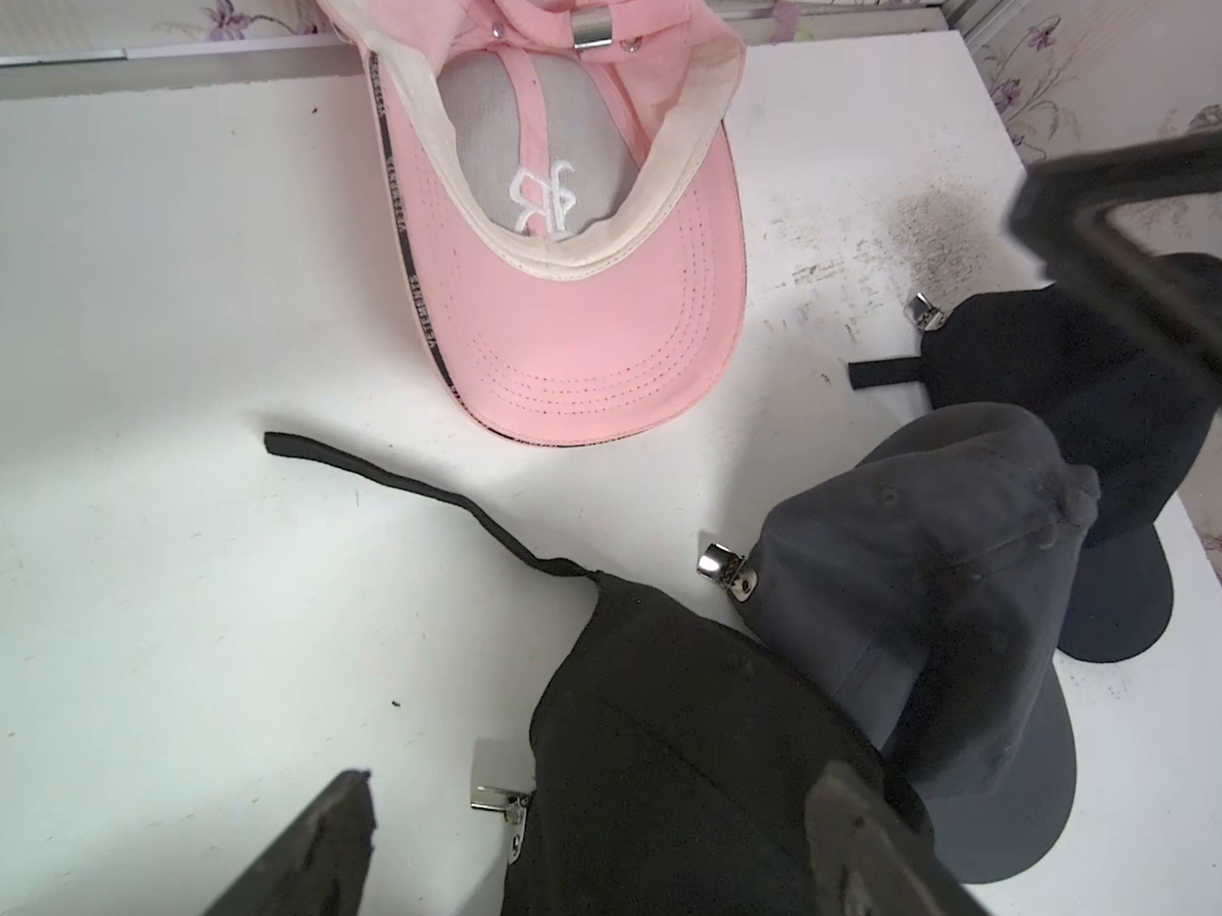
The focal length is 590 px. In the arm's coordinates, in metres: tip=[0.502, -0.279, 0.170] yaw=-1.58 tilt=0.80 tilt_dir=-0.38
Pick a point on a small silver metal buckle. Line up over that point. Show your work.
Small silver metal buckle: pixel (593, 19)
Spot straight below the gripper: (460, 699)
Error right in the image: about 0.046 m
Error up in the image: about 0.316 m
Image right, in the arm's axes = (cos(yaw), sin(yaw)) = (cos(-1.58), sin(-1.58)) = (-0.009, -1.000)
Image up, in the arm's axes = (-sin(yaw), cos(yaw)) = (1.000, -0.009)
Move = error right * image right + error up * image up = 0.046 * (-0.009, -1.000) + 0.316 * (1.000, -0.009) = (0.316, -0.049) m
Target = tip + move = (0.502, -0.279) + (0.316, -0.049) = (0.818, -0.328) m
Distance to move = sqrt(0.316^2 + (-0.049)^2) = 0.320 m
Already lined up (within 0.02 m)? 0.320 >= 0.02, so no
